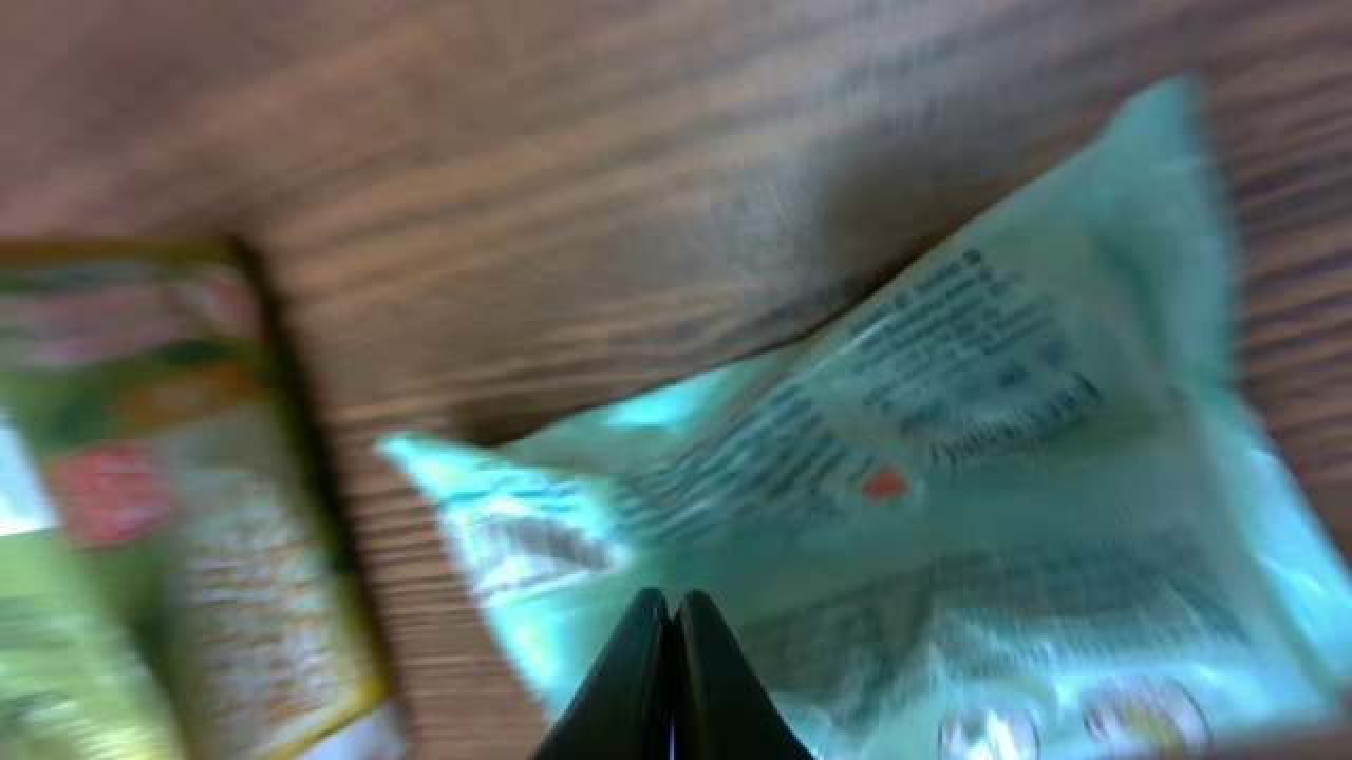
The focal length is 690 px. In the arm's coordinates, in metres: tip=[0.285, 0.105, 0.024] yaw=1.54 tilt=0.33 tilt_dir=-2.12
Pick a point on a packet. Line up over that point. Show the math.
Packet: pixel (148, 408)
Where the gripper would land: (719, 525)
Gap right in the picture ≈ -0.093 m
Gap up in the picture ≈ 0.022 m
Picture right, in the arm's axes = (cos(yaw), sin(yaw)) = (cos(1.54), sin(1.54)) = (0.031, 1.000)
Picture up, in the arm's axes = (-sin(yaw), cos(yaw)) = (-1.000, 0.031)
Move = gap right * picture right + gap up * picture up = -0.093 * (0.031, 1.000) + 0.022 * (-1.000, 0.031) = (-0.025, -0.092) m
Target = tip + move = (0.285, 0.105) + (-0.025, -0.092) = (0.260, 0.013) m
Length of the move = sqrt((-0.025)^2 + (-0.092)^2) = 0.095 m
Already lined up (within 0.02 m)? 0.095 >= 0.02, so no
